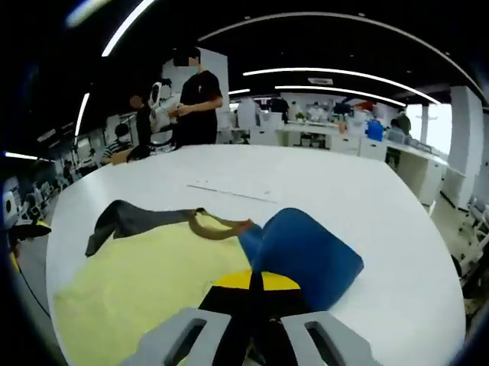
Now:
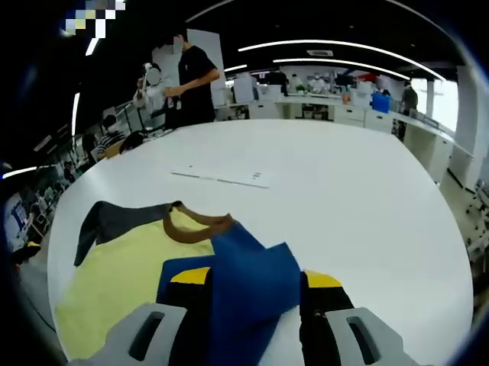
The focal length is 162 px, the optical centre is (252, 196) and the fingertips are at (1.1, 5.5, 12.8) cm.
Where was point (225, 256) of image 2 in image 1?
[252, 251]
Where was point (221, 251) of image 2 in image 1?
[248, 246]
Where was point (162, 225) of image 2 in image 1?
[187, 225]
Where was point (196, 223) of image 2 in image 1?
[221, 225]
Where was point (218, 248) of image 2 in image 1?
[244, 244]
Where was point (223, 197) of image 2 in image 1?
[240, 208]
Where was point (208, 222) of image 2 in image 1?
[231, 224]
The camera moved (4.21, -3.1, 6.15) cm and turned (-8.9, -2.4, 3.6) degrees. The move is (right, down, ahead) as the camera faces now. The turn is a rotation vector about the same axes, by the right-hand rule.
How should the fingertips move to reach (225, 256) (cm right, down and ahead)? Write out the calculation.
In image 1: (252, 251)
Lens distortion: small
Without the rotation = (252, 251) rotated by (8.9, 2.4, -3.6) degrees = (261, 224)
Parallax in x = 261 − 225 = 36 px
Pixels from centre = 261 − 252 = 9 px
Depth = (focal length × move right − pixels from centre × move ahead) / parallax = (162 × 4.21 − 9 × 6.15) / 36 = (682.02 − 55.35) / 36 = 626.67 / 36 = 17.4 cm
Right of the camera ≈ -3.0 cm
Down from the camera ≈ 6.9 cm
Offset = (right, down, depth) − fingertips = (-3.0, 6.9, 17.4) − (1.1, 5.5, 12.8) = (-4.1, 1.4, 4.6) cm
Would closing now pinch that exact spot? no
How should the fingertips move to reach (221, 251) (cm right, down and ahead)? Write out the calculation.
In image 1: (248, 246)
Lens distortion: small
Without the rotation = (248, 246) rotated by (8.9, 2.4, -3.6) degrees = (257, 219)
Parallax in x = 257 − 221 = 36 px
Pixels from centre = 257 − 252 = 5 px
Depth = (focal length × move right − pixels from centre × move ahead) / parallax = (162 × 4.21 − 5 × 6.15) / 36 = (682.02 − 30.75) / 36 = 651.27 / 36 = 18.1 cm
Right of the camera ≈ -3.6 cm
Down from the camera ≈ 6.5 cm
Offset = (right, down, depth) − fingertips = (-3.6, 6.5, 18.1) − (1.1, 5.5, 12.8) = (-4.7, 1.0, 5.3) cm
Would closing now pinch that exact spot? no
